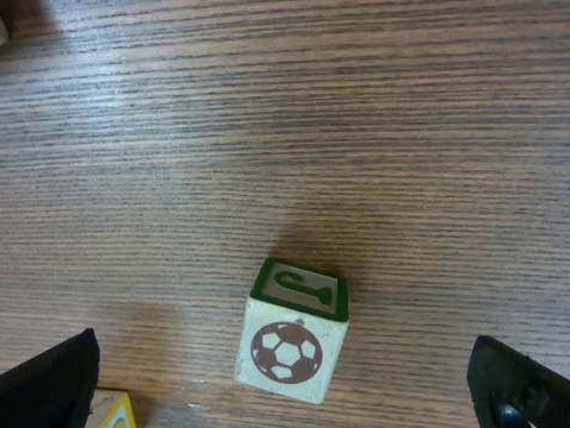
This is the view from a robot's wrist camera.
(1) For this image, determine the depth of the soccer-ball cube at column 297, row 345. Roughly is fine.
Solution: 11 cm.
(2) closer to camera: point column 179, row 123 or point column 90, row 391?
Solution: Point column 90, row 391.
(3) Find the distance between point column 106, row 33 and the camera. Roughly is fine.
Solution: 12 cm.
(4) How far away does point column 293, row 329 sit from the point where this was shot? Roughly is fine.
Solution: 11 cm.
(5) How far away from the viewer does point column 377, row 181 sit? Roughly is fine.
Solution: 12 cm.
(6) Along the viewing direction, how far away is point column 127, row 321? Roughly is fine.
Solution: 16 cm.
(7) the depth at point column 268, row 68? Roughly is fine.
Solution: 12 cm.
